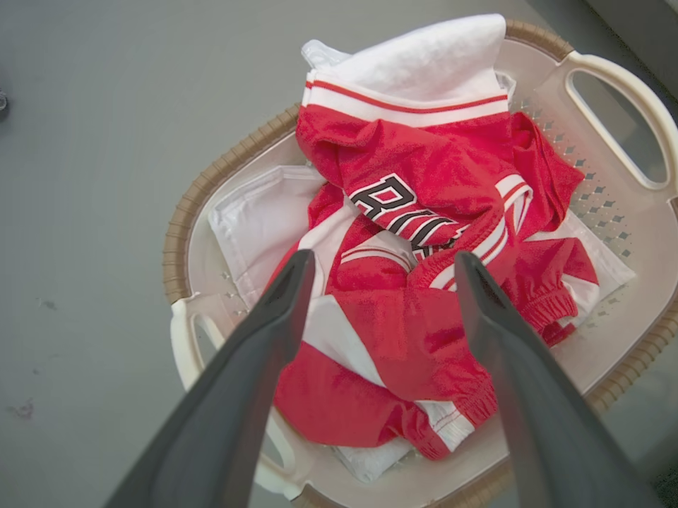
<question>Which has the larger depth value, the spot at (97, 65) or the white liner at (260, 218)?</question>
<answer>the spot at (97, 65)</answer>
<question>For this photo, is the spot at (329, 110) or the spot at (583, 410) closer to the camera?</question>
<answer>the spot at (583, 410)</answer>
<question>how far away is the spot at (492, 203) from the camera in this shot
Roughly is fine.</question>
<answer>8 inches</answer>
